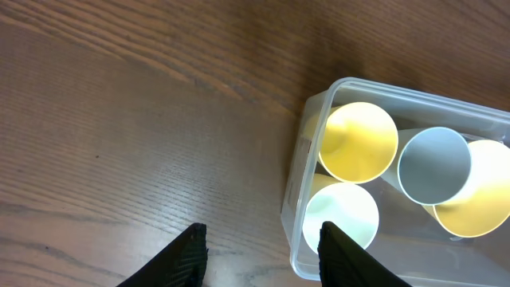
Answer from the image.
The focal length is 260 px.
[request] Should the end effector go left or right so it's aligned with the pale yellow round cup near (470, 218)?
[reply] Right
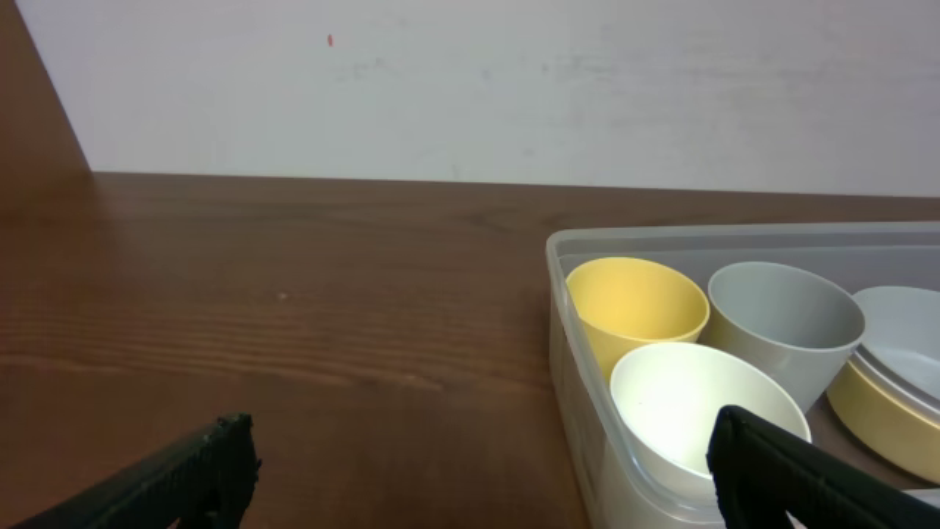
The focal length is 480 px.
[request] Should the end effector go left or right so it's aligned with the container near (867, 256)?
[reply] Right
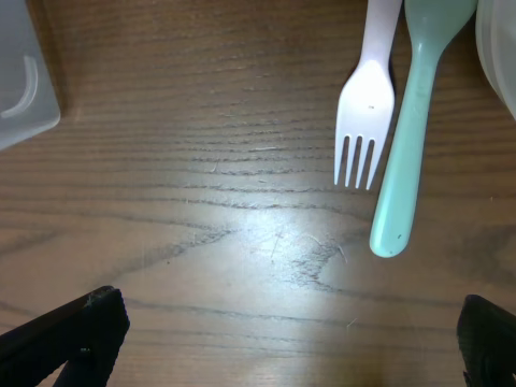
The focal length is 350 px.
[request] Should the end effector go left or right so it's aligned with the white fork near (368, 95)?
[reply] Right
